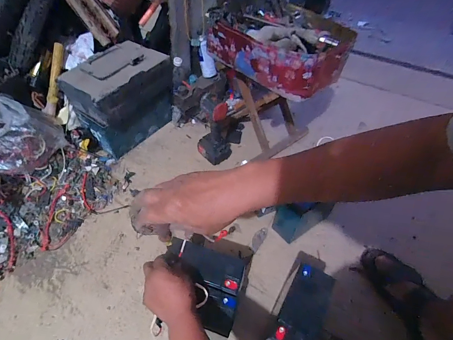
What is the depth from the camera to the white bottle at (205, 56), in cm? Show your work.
Edge pixels: (200, 36), (211, 78)
Real span across the view ≈ 17.3 cm
Apparent span = √((211 − 200)² + (78 − 36)²) = 43 px
Focal length ≈ 250 px
Distance from the camera = focal length × real span ÷ apparent span = 250 × 17.3 ÷ 43 = 100.6 cm
